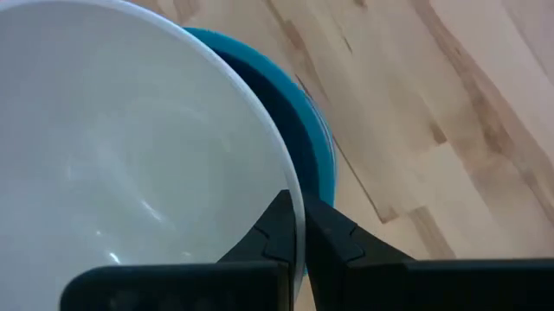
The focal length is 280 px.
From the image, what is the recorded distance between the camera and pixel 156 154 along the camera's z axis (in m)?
0.138

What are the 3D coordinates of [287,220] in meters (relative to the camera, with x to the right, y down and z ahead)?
(0.003, 0.018, 0.079)

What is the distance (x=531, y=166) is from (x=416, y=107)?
0.107m

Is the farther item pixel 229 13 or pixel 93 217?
pixel 229 13

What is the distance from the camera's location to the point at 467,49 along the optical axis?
0.243 meters

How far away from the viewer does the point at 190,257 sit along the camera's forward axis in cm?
14.3

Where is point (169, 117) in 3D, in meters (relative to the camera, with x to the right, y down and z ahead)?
(-0.050, -0.018, 0.130)

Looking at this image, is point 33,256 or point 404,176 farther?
point 404,176

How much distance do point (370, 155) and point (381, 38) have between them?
10.8 centimetres

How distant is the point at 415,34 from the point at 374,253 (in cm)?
25.1

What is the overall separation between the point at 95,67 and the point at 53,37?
0.66 inches

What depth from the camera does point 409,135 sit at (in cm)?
26.0

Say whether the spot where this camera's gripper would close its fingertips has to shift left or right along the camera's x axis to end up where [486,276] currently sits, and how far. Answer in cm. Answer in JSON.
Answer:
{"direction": "right", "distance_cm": 1.6}

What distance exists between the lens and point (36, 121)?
128 mm

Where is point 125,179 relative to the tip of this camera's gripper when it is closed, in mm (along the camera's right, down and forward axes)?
(-88, -6, 34)

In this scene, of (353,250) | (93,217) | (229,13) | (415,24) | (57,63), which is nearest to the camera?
(353,250)

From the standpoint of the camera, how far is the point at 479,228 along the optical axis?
0.254 metres

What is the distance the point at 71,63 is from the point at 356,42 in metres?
0.226

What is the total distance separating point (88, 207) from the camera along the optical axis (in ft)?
0.468

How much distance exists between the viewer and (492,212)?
250 millimetres

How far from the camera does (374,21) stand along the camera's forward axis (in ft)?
0.843

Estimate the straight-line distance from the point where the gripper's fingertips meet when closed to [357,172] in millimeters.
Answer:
178

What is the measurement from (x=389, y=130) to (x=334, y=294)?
22.4 centimetres

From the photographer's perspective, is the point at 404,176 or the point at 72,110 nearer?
the point at 72,110

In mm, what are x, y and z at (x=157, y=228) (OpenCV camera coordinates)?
(-62, 38, 146)

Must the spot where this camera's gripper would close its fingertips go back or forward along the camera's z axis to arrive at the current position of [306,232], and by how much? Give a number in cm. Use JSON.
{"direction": "back", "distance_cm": 1.9}

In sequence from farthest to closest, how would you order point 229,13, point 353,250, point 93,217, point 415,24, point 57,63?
1. point 229,13
2. point 415,24
3. point 93,217
4. point 57,63
5. point 353,250
